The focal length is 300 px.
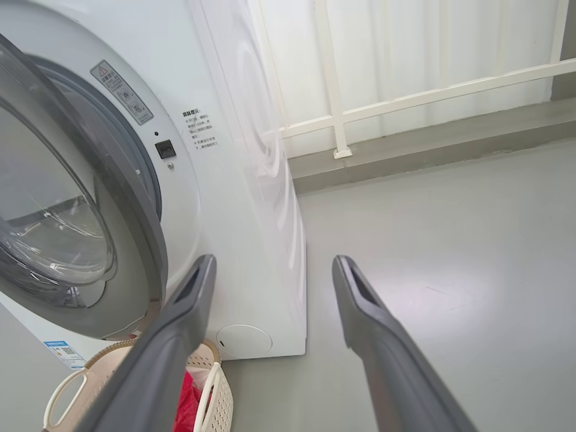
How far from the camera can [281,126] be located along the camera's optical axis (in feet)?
3.828

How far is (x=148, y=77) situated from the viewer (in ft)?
1.000

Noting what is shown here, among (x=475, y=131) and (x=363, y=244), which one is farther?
(x=475, y=131)

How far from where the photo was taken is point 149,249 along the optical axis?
0.291 m

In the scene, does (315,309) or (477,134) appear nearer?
(315,309)

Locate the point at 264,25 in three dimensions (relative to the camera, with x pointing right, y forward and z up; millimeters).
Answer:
(-82, 989, 647)

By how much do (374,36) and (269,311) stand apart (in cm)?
98.8

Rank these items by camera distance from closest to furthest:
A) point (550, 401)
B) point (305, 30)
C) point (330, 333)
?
point (550, 401) < point (330, 333) < point (305, 30)

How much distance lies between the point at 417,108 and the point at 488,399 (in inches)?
40.60

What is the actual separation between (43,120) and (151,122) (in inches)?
5.44

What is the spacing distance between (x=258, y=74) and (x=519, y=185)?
2.587 feet

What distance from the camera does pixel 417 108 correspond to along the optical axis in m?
1.191

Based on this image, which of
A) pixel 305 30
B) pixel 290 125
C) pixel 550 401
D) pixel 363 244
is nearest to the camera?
pixel 550 401

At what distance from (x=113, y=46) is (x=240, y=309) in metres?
0.405

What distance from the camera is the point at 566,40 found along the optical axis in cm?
98.5

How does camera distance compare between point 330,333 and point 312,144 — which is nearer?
point 330,333

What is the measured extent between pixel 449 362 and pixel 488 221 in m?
0.422

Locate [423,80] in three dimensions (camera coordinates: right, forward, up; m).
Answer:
(0.483, 1.093, 0.485)

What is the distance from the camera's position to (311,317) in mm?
652

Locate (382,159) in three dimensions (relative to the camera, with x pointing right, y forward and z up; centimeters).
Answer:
(33.2, 108.6, 20.2)

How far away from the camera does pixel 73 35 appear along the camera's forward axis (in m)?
0.296

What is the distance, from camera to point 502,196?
843 mm

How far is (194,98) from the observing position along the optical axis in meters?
0.316
